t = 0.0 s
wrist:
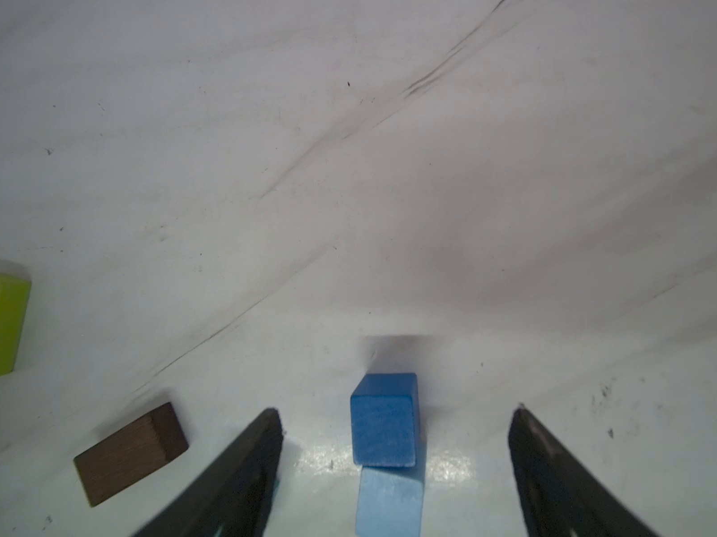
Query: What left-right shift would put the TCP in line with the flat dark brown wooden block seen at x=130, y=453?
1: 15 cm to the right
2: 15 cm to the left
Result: 2: 15 cm to the left
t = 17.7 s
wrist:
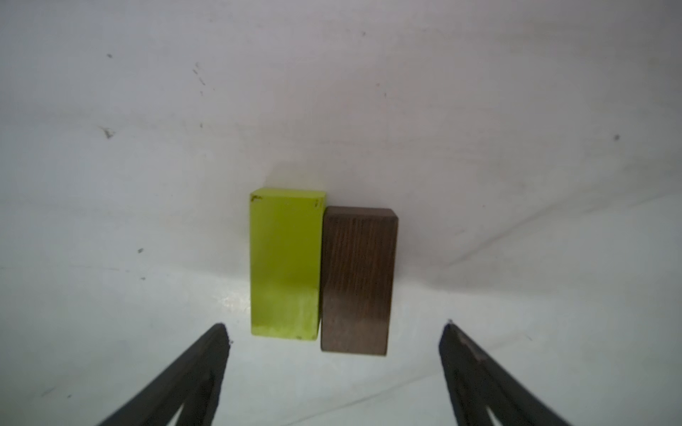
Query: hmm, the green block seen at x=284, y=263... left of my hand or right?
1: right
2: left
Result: 2: left
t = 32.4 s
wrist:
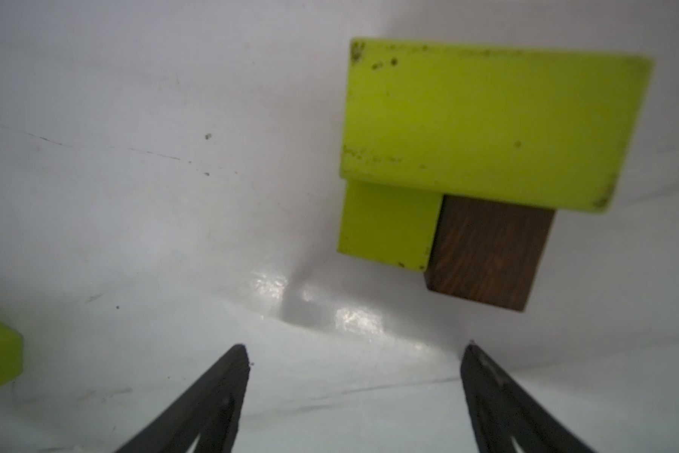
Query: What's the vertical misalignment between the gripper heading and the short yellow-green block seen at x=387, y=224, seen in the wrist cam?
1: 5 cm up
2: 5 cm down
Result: 1: 5 cm up
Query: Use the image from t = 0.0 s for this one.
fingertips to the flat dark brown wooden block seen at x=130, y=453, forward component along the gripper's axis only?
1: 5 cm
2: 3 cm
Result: 1: 5 cm
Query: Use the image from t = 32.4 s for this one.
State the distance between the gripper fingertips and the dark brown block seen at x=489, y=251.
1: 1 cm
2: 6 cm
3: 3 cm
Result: 2: 6 cm
